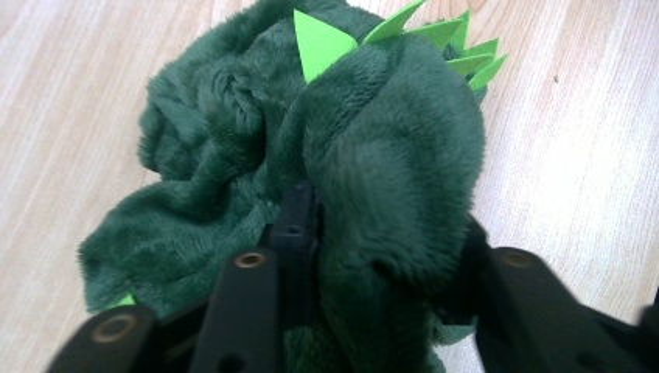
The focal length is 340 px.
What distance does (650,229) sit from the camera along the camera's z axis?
16.9 cm

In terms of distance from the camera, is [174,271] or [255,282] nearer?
[255,282]

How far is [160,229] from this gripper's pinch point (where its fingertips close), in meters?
0.072

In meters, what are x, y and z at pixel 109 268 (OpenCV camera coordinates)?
(-0.079, 0.030, 0.121)

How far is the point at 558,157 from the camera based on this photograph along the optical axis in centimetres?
16.9

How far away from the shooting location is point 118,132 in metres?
0.167

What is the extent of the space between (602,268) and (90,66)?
0.907 ft

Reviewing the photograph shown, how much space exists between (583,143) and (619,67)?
0.144 ft

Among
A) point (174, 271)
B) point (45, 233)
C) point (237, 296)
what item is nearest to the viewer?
point (237, 296)

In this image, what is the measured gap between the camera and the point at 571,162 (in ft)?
0.555

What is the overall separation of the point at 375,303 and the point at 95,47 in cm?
18.6

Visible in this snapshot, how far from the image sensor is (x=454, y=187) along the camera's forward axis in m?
0.074

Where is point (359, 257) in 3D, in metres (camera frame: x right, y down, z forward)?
(0.007, 0.015, 0.072)

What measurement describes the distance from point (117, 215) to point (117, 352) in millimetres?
83

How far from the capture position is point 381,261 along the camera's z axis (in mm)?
71

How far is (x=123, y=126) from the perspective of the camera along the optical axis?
0.548ft

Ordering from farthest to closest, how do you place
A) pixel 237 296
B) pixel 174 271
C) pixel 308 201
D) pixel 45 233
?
pixel 45 233
pixel 174 271
pixel 308 201
pixel 237 296

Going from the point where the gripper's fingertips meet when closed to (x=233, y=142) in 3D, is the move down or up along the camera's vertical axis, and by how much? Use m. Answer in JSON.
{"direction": "up", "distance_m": 0.020}

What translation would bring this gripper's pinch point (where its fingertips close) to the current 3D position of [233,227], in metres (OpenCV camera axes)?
(-0.046, 0.009, 0.013)

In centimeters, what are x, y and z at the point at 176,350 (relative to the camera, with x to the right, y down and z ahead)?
(-2.9, 3.1, 6.4)

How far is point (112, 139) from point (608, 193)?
0.251m

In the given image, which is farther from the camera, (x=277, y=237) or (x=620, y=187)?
(x=620, y=187)

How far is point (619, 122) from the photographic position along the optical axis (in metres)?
0.170

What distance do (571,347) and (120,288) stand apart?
0.432ft

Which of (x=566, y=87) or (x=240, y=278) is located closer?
(x=240, y=278)

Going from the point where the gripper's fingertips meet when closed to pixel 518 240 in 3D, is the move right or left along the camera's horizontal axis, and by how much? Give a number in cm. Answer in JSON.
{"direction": "right", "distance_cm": 8.4}

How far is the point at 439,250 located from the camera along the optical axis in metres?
0.072
